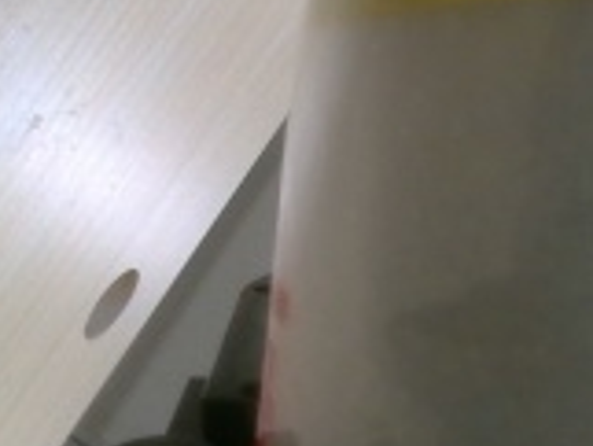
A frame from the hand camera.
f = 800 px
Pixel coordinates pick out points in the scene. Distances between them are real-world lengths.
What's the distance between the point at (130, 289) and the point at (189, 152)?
3.7 inches
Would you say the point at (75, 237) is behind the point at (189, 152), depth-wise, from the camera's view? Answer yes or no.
No
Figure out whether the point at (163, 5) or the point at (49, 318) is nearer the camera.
The point at (163, 5)
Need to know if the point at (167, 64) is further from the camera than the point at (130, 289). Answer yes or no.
No
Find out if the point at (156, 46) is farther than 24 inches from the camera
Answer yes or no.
No
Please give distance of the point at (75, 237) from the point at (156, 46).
4.1 inches
